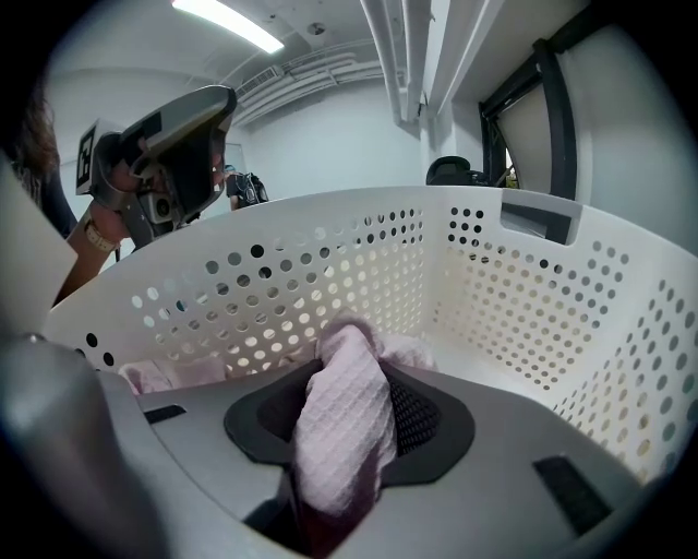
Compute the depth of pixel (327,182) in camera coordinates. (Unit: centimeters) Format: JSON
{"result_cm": 249.6}
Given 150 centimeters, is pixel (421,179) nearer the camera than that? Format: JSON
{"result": false}
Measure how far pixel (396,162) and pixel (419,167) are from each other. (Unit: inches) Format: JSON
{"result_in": 13.7}
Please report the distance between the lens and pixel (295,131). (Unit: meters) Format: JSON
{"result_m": 2.151}
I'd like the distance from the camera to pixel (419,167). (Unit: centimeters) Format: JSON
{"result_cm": 203.6}
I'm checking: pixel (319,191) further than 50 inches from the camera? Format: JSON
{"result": true}
